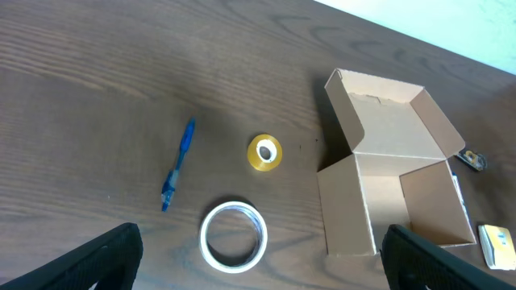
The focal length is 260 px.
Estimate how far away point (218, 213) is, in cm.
37.0
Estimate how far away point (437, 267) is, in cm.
6.7
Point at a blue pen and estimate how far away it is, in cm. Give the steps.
Location: (169, 186)
Edge pixels: (162, 205), (194, 121)
Apparent size = sqrt((194 - 162)^2 + (205 - 121)^2) = 90 px
Actual size: about 13.1 cm
Distance = focal length * actual size / apparent size = 260 * 13.1 / 90 = 37.8 cm
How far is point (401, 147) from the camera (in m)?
0.409
